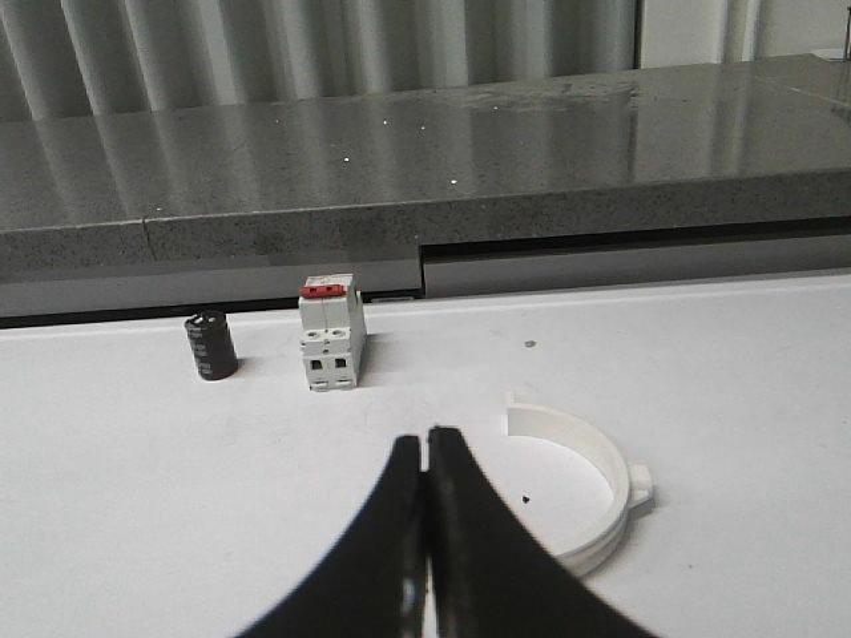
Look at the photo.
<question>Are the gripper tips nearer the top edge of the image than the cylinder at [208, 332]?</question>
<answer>no</answer>
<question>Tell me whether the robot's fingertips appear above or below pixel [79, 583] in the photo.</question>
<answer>above</answer>
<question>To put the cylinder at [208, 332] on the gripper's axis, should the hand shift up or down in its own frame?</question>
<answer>down</answer>
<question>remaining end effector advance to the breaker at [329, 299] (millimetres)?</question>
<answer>335</answer>
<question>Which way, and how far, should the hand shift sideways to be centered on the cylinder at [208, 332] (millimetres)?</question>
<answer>164 to the left</answer>
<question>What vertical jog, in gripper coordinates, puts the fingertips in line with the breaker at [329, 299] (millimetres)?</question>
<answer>89 down</answer>
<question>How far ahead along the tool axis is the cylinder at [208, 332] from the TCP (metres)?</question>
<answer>0.350</answer>
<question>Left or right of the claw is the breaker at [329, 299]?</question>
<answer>left</answer>
